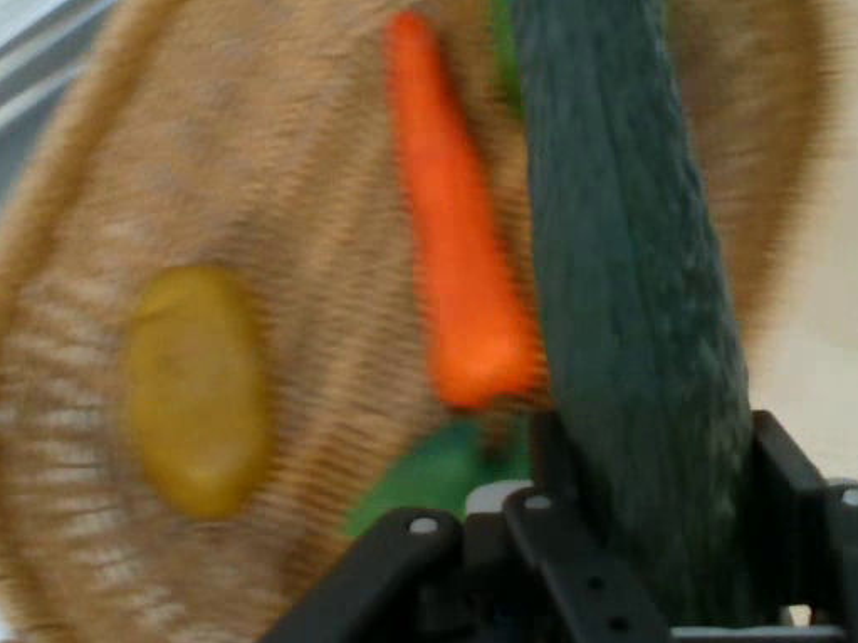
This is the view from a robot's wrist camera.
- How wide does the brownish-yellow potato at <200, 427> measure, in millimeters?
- 47 millimeters
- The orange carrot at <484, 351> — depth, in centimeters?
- 35.6 centimeters
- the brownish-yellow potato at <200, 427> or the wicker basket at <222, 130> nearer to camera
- The brownish-yellow potato
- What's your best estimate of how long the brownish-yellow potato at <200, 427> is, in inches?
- 3.5 inches
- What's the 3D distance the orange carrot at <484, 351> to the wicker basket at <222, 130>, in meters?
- 0.158 meters
